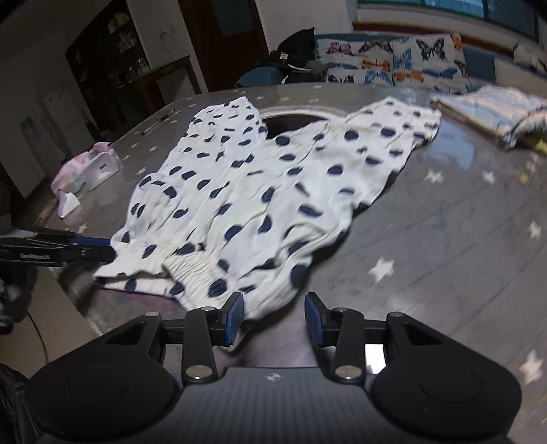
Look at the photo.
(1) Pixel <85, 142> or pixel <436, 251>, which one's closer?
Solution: pixel <436, 251>
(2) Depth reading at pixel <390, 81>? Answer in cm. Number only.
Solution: 137.6
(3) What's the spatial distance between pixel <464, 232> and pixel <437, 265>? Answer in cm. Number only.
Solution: 5.4
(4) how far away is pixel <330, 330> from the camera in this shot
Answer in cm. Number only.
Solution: 9.1
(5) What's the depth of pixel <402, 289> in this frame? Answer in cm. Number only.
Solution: 17.8
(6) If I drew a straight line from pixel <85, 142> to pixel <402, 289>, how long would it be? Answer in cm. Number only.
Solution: 496.7
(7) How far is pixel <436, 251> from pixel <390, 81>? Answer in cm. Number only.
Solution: 173.5
